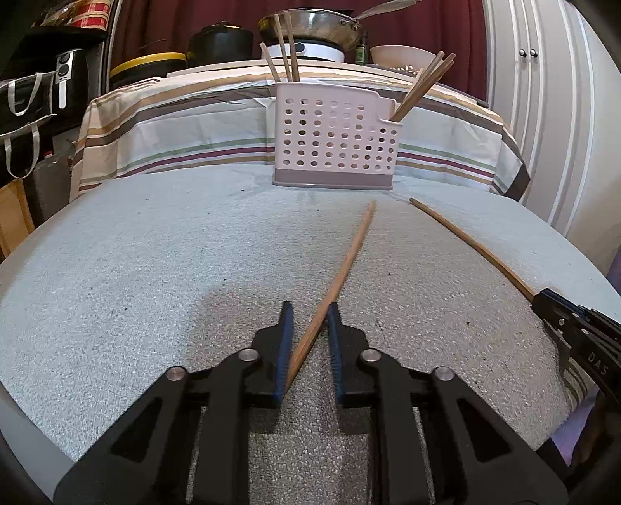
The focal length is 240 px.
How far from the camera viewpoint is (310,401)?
0.089 m

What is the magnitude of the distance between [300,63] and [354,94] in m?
0.331

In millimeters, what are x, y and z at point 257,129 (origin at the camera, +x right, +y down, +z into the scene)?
(-115, -265, 465)

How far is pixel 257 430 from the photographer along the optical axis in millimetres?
76

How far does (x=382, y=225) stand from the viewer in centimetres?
23.3

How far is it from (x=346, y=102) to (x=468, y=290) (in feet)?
0.854

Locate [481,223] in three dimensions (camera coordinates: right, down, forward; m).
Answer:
(0.235, -0.037, 0.265)

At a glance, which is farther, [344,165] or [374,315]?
[344,165]

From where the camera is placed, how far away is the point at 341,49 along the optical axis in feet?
1.649

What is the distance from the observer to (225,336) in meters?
0.114

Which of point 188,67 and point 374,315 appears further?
point 188,67

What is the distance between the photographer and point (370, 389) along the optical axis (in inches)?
2.57

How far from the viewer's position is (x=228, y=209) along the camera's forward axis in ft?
0.791

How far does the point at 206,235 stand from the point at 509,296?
0.876ft

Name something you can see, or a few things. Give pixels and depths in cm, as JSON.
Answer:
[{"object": "grey mat", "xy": [136, 272], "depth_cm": 14.6}, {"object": "chopstick", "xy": [345, 269], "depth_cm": 16.8}]

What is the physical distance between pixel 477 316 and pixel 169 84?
681 mm

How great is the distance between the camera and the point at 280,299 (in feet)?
0.461

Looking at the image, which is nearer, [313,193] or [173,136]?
[313,193]
